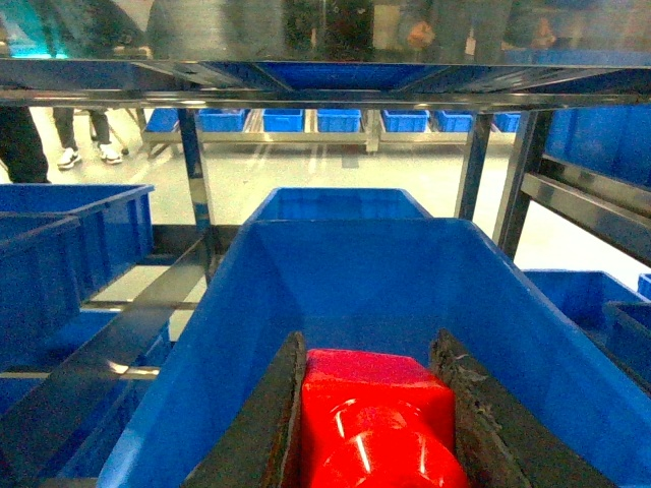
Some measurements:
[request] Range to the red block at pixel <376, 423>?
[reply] 2.9 inches
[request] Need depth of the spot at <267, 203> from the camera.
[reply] 34.6 inches
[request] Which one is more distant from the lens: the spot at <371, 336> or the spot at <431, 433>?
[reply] the spot at <371, 336>
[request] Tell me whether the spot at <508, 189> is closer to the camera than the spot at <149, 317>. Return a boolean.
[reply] false
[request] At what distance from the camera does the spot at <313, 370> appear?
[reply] 3.3 inches
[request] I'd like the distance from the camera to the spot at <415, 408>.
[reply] 3.1 inches
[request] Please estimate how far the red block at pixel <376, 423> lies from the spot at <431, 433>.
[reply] 0.4 inches
